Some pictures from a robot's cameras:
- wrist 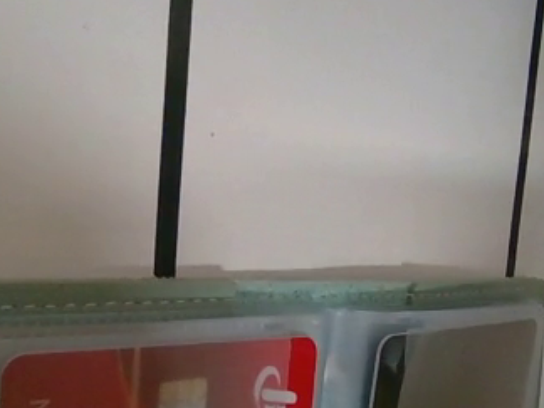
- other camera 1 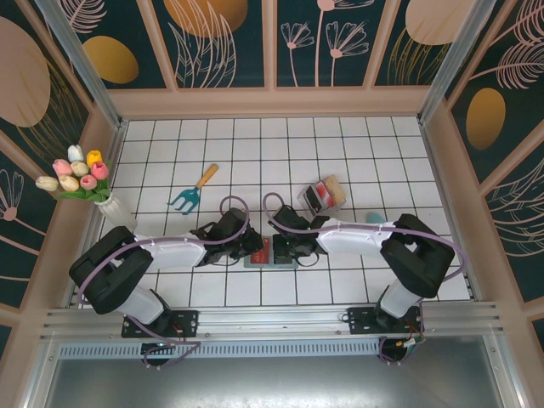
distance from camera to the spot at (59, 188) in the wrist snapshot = 86 mm
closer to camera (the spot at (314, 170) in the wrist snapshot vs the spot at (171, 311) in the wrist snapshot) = the spot at (171, 311) in the wrist snapshot
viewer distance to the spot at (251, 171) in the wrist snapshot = 109 mm
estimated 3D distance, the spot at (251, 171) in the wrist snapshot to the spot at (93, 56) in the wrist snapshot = 32 mm
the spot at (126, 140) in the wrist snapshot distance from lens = 93 mm
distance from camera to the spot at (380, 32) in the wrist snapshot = 128 mm
